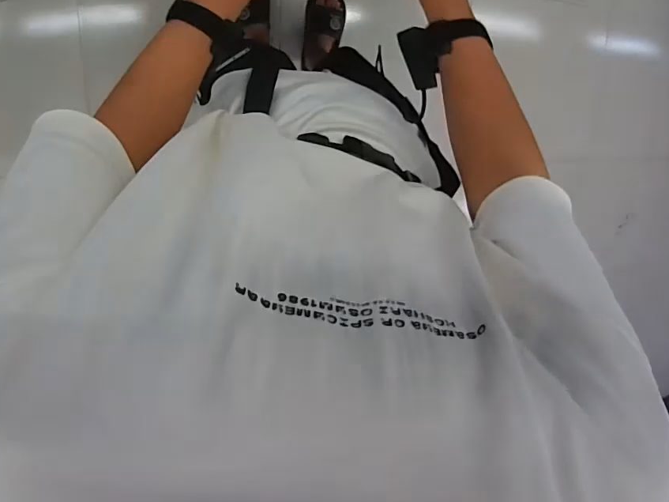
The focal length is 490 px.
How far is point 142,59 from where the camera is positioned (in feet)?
1.210

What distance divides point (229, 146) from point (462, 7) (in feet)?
0.956

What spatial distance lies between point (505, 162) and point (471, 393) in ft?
0.793

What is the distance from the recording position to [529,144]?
409 mm

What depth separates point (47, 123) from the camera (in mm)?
303

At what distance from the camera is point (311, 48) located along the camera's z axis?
1332mm

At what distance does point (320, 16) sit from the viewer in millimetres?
1262

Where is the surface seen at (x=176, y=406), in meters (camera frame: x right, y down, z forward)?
(-0.061, 0.063, 0.180)

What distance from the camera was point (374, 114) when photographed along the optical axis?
0.494 meters

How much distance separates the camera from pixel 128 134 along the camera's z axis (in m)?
0.359

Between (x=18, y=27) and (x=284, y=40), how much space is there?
2.700 ft

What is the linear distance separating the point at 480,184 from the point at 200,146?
23.8cm

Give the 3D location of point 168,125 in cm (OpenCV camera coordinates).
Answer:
(-13.9, -10.4, 38.0)

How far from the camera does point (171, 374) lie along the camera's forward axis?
19.0 cm

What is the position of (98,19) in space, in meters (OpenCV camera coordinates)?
(-0.680, -0.661, 1.169)

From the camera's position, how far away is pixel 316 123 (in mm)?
458

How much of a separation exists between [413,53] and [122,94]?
307 millimetres
